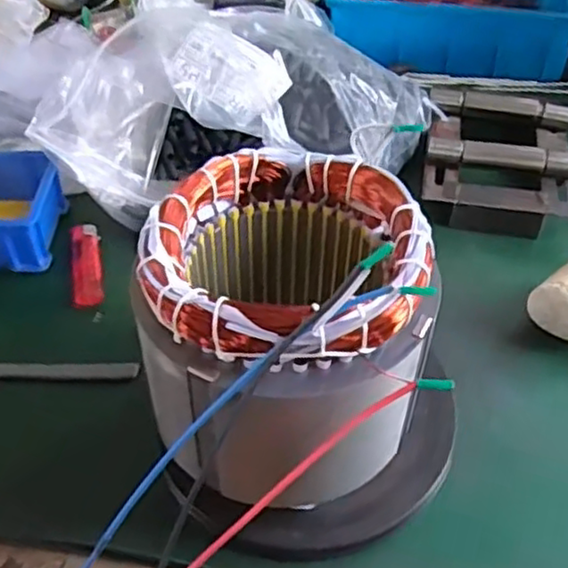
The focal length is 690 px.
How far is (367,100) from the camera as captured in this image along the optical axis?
609 mm

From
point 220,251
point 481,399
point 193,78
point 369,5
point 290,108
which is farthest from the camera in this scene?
point 369,5

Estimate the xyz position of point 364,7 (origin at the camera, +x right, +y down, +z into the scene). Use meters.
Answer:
(0.090, -0.310, 0.765)

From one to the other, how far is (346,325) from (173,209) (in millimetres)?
111

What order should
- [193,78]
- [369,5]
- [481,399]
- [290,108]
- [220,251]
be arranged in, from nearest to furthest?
[220,251], [481,399], [193,78], [290,108], [369,5]

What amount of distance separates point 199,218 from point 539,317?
27.1 cm

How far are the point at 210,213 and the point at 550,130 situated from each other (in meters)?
0.43

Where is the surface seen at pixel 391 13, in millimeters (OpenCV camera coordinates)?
(122, -305, 767)

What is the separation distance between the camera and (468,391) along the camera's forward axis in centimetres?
47.9

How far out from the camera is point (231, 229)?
39.4cm

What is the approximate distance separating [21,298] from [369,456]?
32.6 centimetres

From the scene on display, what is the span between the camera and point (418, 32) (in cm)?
77.5

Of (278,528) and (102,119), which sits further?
(102,119)

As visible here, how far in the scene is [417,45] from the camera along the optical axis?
2.561 ft

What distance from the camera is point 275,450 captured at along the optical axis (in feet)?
1.20

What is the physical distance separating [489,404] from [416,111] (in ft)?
0.98

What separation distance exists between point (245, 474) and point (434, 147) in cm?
36.4

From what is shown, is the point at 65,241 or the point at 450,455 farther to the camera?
the point at 65,241

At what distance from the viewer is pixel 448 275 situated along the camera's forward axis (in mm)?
547

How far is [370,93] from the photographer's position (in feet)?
2.02

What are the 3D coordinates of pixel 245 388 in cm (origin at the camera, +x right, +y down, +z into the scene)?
(-1.6, 4.5, 30.2)

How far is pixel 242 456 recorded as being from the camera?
36.7 cm

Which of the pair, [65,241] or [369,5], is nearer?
[65,241]
